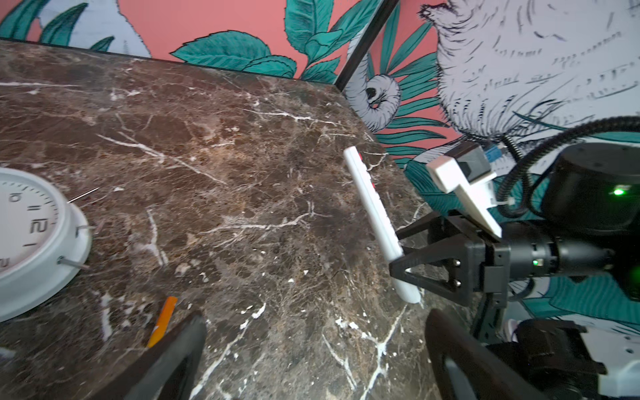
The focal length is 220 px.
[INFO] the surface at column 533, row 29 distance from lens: 19.1 in
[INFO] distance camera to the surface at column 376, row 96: 30.3 in
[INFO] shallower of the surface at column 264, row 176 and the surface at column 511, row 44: the surface at column 264, row 176
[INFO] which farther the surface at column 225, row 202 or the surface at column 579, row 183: the surface at column 225, row 202
